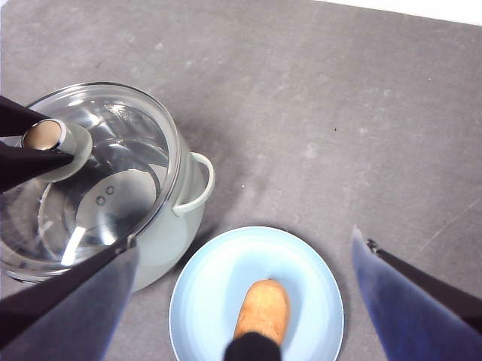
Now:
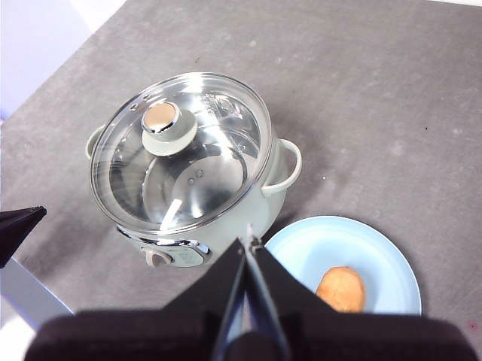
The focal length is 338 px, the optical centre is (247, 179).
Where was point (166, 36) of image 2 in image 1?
[60, 38]
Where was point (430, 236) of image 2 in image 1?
[346, 236]
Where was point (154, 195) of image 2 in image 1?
[53, 227]
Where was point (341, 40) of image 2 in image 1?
[250, 43]
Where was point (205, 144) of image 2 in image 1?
[109, 160]
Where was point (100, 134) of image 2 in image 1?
out of view
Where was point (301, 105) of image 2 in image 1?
[215, 111]
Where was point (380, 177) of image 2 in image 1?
[297, 181]
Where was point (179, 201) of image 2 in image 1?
[82, 230]
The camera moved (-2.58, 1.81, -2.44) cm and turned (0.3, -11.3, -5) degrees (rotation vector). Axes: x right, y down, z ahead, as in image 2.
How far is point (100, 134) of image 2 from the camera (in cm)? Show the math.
Same point in image 1: out of view, so can't triangulate
Depth by eye ≈ 46.8 cm
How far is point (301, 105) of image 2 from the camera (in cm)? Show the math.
Same point in image 1: (215, 111)
Lens distortion: small
Without the rotation = (215, 111) rotated by (-0.3, 11.3, 5) degrees = (288, 113)
Parallax in x = 288 - 301 = -13 px
Pixels from centre = 288 - 247 = 41 px
Depth = (focal length × move right - pixels from centre × move ahead) / parallax = (338 × (-2.58) - 41 × (-2.44)) / (-13) = (-872.04 - (-100.04)) / (-13) = -772 / (-13) = 59.4 cm
